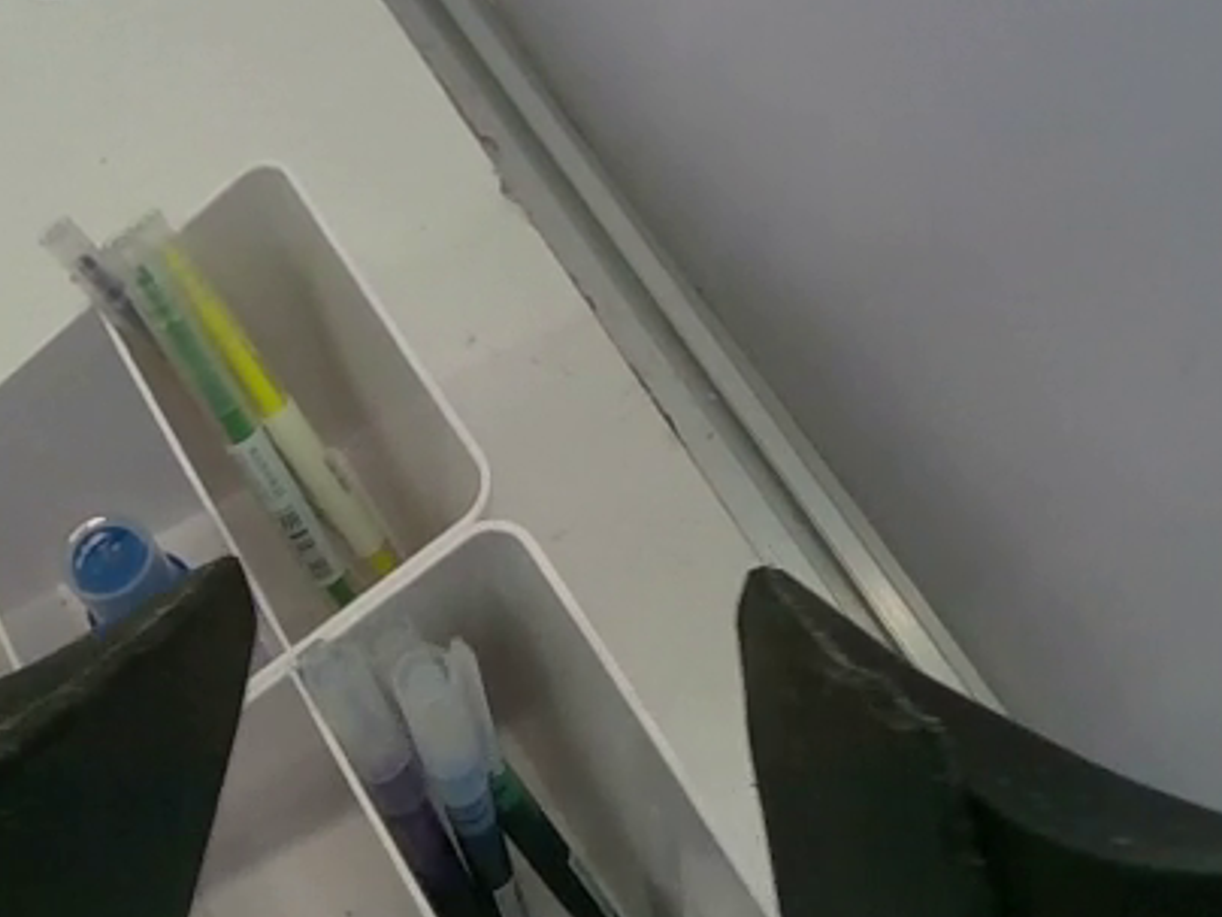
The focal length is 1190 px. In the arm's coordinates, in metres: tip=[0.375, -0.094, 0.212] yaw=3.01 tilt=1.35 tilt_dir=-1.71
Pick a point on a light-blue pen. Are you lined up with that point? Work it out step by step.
Light-blue pen: at (431, 703)
Where the gripper would land if lowered straight down: (497, 761)
Offset right in the picture ≈ -0.012 m
Offset up in the picture ≈ 0.006 m
Picture right, in the arm's axes = (cos(yaw), sin(yaw)) = (cos(3.01), sin(3.01)) = (-0.991, 0.131)
Picture up, in the arm's axes = (-sin(yaw), cos(yaw)) = (-0.131, -0.991)
Move = offset right × picture right + offset up × picture up = -0.012 × (-0.991, 0.131) + 0.006 × (-0.131, -0.991) = (0.011, -0.008) m
New position = tip + move = (0.375, -0.094) + (0.011, -0.008) = (0.386, -0.102) m
Distance to move = √(0.011² + (-0.008)²) = 0.014 m
Lined up (within 0.02 m)? 0.014 < 0.02, so yes
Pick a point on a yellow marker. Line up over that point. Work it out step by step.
Yellow marker: at (322, 470)
Where the gripper would land if lowered straight down: (497, 761)
Offset right in the picture ≈ -0.044 m
Offset up in the picture ≈ 0.075 m
Picture right, in the arm's axes = (cos(yaw), sin(yaw)) = (cos(3.01), sin(3.01)) = (-0.991, 0.131)
Picture up, in the arm's axes = (-sin(yaw), cos(yaw)) = (-0.131, -0.991)
Move = offset right × picture right + offset up × picture up = -0.044 × (-0.991, 0.131) + 0.075 × (-0.131, -0.991) = (0.034, -0.080) m
New position = tip + move = (0.375, -0.094) + (0.034, -0.080) = (0.409, -0.174) m
Distance to move = √(0.034² + (-0.080)²) = 0.087 m
Lined up to begin with (within 0.02 m)? 0.087 ≥ 0.02, so no
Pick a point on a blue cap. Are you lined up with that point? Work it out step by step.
Blue cap: at (122, 567)
Where the gripper would land if lowered straight down: (497, 761)
Offset right in the picture ≈ -0.068 m
Offset up in the picture ≈ 0.026 m
Picture right, in the arm's axes = (cos(yaw), sin(yaw)) = (cos(3.01), sin(3.01)) = (-0.991, 0.131)
Picture up, in the arm's axes = (-sin(yaw), cos(yaw)) = (-0.131, -0.991)
Move = offset right × picture right + offset up × picture up = -0.068 × (-0.991, 0.131) + 0.026 × (-0.131, -0.991) = (0.064, -0.035) m
New position = tip + move = (0.375, -0.094) + (0.064, -0.035) = (0.439, -0.129) m
Distance to move = √(0.064² + (-0.035)²) = 0.073 m
Lined up (within 0.02 m)? 0.073 ≥ 0.02, so no
